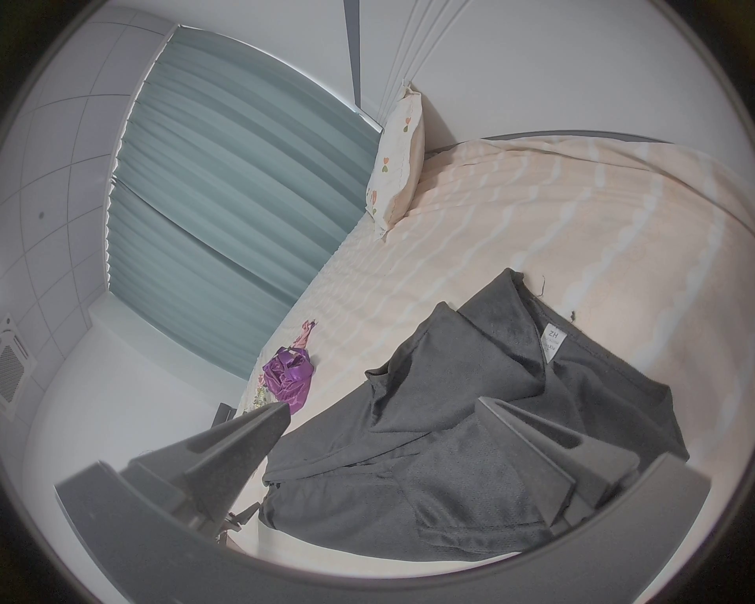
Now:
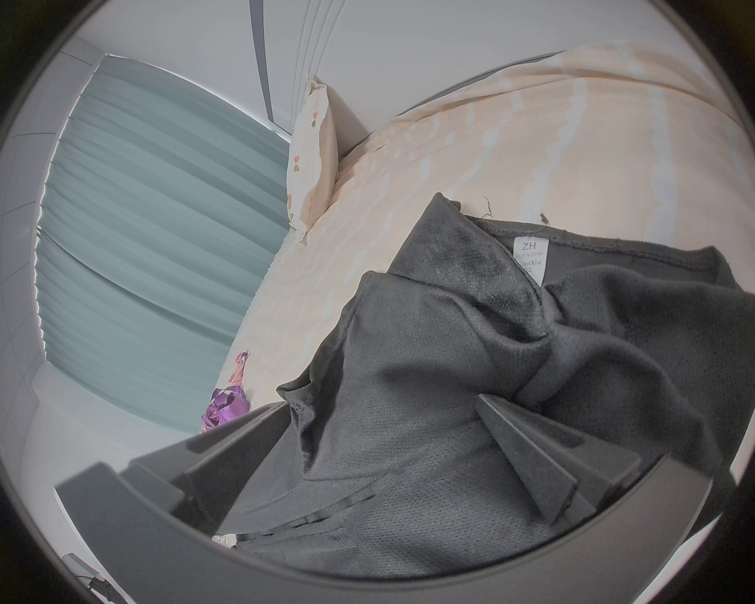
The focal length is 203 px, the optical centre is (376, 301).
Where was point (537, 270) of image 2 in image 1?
[550, 352]
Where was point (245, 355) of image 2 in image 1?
[312, 324]
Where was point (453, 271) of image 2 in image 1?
[501, 329]
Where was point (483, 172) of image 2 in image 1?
[550, 249]
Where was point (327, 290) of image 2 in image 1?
[405, 300]
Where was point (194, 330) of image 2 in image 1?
[260, 287]
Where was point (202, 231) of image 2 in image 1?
[281, 200]
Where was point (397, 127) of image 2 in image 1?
[486, 148]
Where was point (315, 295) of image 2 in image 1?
[392, 299]
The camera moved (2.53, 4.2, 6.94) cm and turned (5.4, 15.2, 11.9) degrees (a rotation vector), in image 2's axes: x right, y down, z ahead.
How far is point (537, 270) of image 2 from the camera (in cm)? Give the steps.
Match in image 1: (550, 352)
Lens distortion: too large to triangulate
Depth by eye ≈ 8.2 cm
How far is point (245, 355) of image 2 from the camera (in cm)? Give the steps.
Match in image 1: (312, 324)
Lens distortion: too large to triangulate
Depth by eye ≈ 54.5 cm
